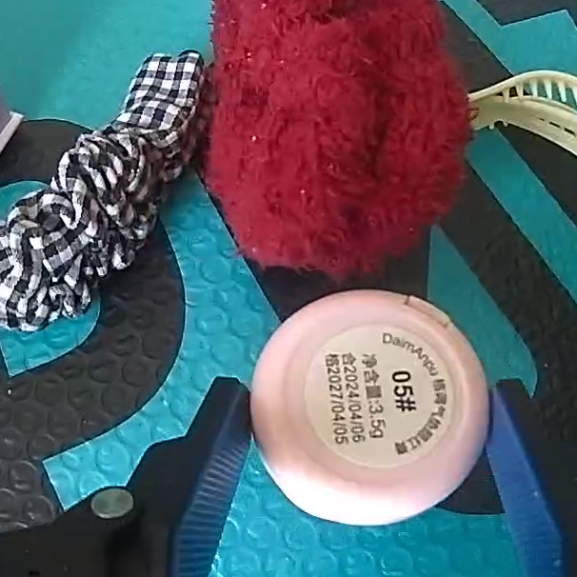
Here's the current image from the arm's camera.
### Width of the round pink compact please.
Something like 0.047 meters.

